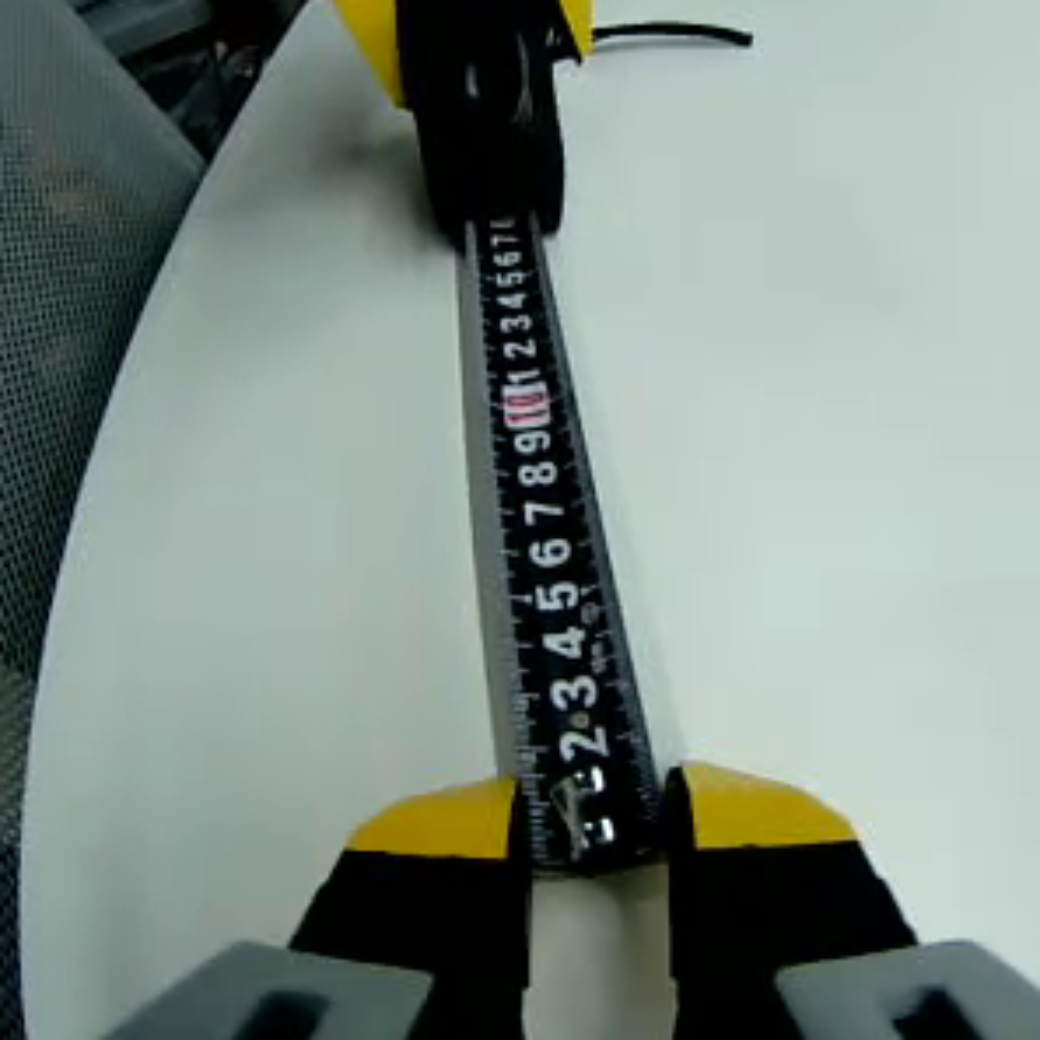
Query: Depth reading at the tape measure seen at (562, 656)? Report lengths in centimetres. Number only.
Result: 13.1
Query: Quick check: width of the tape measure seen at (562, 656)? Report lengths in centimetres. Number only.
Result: 2.3
